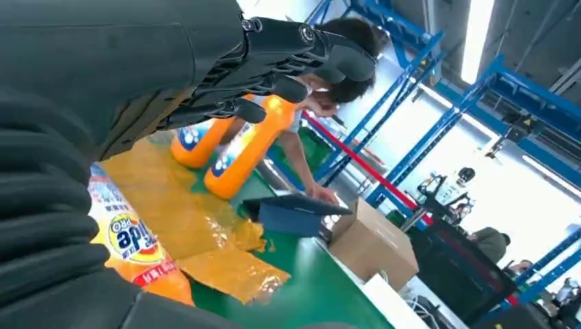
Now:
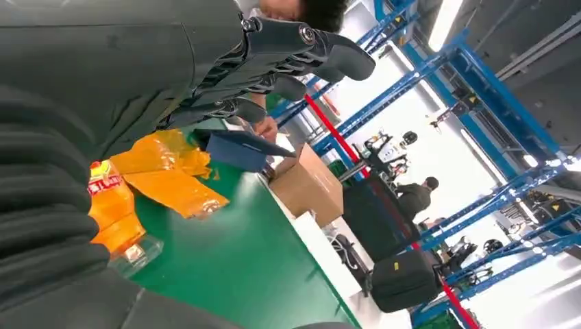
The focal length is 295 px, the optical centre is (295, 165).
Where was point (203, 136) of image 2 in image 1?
[253, 206]
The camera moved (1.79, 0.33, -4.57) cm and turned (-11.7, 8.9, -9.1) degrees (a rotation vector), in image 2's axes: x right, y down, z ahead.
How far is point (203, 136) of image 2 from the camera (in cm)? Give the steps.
Same point in image 1: (253, 206)
Lens distortion: small
With the camera's turn undone = (253, 206) rotated by (11.7, -8.9, 9.1) degrees = (204, 135)
Parallax in x = 204 - 203 = 1 px, too small to triangulate
Depth ≈ 66.8 cm
